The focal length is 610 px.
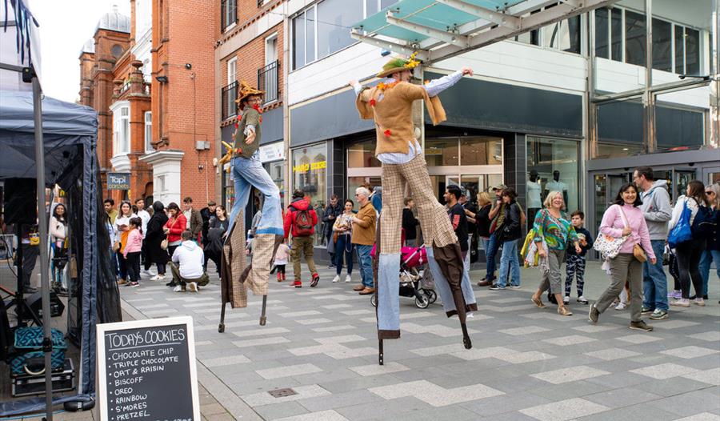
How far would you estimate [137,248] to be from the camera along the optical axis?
12352 millimetres

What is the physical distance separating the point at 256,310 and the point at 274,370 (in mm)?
3249

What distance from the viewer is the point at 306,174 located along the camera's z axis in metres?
17.4

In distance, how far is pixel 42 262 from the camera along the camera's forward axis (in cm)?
360

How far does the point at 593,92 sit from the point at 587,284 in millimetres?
6649

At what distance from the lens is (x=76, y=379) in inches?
202

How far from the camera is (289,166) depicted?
59.6ft

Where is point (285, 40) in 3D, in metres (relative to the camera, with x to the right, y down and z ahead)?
(-2.20, -5.00, 18.08)

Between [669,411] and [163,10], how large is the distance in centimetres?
2348

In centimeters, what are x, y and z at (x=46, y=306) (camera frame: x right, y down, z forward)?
(-185, 56, 362)

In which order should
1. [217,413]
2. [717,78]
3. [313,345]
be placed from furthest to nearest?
1. [717,78]
2. [313,345]
3. [217,413]

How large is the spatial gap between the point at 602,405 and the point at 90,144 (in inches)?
165

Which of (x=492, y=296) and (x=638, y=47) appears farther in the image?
(x=638, y=47)

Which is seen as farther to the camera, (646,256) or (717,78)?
(717,78)

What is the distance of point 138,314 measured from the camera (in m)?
8.54

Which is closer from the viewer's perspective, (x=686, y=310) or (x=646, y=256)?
(x=646, y=256)

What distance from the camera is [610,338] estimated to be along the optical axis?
6.50 metres

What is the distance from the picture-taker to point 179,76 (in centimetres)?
2286

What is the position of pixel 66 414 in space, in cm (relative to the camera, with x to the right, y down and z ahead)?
(-205, 143, 429)

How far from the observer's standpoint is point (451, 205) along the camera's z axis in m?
9.55

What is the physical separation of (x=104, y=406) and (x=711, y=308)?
318 inches

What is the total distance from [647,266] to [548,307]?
1440mm

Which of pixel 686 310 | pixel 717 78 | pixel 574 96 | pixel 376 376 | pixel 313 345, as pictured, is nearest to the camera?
pixel 376 376
